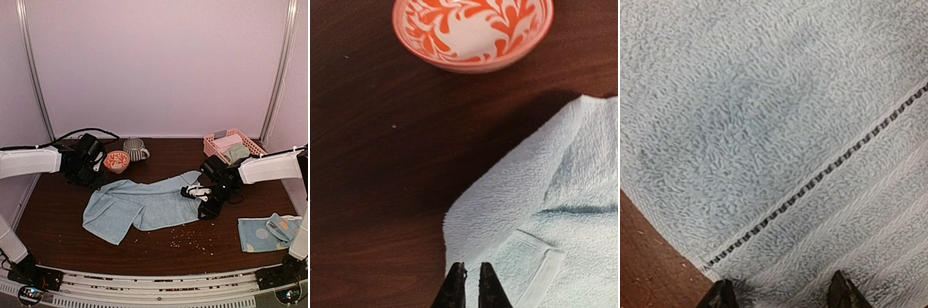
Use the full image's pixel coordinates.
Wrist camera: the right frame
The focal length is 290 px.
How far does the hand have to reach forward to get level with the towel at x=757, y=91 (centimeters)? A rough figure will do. That'd be 2 cm.
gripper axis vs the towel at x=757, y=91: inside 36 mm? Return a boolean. False
